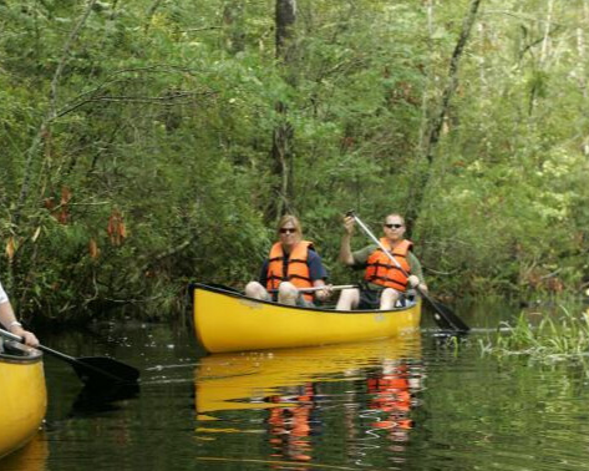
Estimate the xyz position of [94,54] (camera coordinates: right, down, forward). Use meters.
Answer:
(-2.02, -1.83, 11.89)

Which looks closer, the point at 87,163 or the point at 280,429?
the point at 280,429

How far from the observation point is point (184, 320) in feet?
52.0

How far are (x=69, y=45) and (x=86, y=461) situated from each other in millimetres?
6792

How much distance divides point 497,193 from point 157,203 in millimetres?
9354

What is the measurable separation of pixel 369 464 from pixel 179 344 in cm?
756

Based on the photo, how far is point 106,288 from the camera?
46.2ft

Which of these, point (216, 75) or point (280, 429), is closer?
point (280, 429)

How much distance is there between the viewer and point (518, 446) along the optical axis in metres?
5.90

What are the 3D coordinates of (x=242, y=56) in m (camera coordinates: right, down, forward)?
(-0.57, -1.94, 12.91)

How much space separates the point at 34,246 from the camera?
11662mm

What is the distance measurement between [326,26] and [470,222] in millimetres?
5176

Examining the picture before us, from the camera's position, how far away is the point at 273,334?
36.9 feet

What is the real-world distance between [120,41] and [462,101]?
897 cm

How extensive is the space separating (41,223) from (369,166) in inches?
261

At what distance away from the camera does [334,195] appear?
57.4ft

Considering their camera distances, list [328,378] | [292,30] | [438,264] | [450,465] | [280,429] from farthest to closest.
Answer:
[438,264] → [292,30] → [328,378] → [280,429] → [450,465]

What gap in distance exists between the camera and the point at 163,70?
39.1 feet

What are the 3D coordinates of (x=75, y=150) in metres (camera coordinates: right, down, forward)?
(-2.26, -0.88, 12.10)

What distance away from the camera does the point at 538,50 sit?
2992 cm

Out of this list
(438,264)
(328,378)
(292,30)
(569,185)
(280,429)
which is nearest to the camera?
(280,429)

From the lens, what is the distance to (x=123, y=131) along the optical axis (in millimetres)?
12766

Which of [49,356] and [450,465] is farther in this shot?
[49,356]
